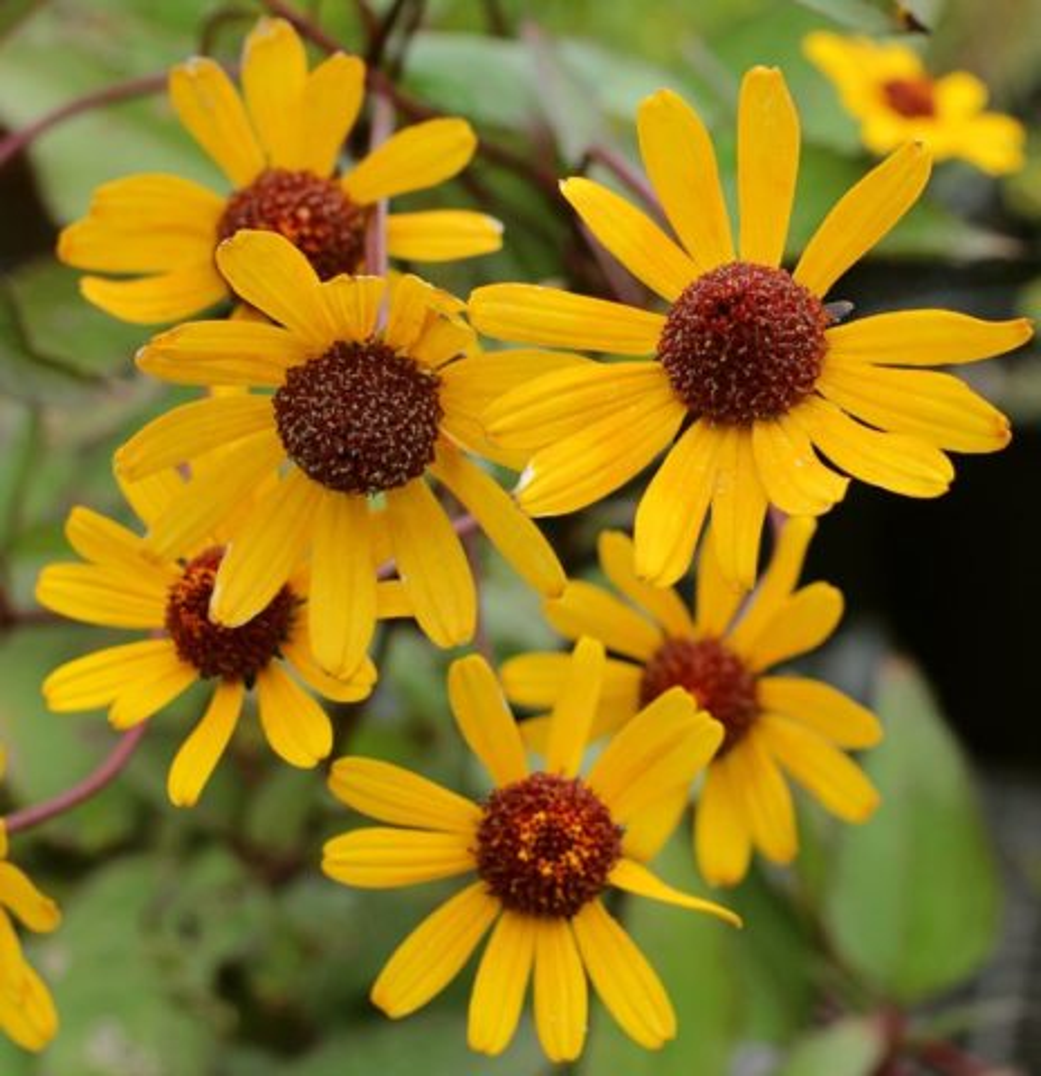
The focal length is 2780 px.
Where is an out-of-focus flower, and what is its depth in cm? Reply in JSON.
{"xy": [270, 184], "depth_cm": 28.8}
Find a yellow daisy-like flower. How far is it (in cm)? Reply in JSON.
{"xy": [739, 350], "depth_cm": 26.1}
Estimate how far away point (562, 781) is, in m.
0.278
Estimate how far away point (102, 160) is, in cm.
36.6
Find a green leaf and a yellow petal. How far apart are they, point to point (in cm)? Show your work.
Green leaf: at (914, 857), depth ≈ 38.8 cm
Yellow petal: at (925, 339), depth ≈ 25.6 cm
Difference in the image plane ≈ 6.5 cm
Depth difference = 38.8 - 25.6 = 13.2 cm
Distance = √(difference in the image plane² + depth difference²) = √(6.5² + 13.2²) = 14.7 cm
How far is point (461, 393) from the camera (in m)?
0.263
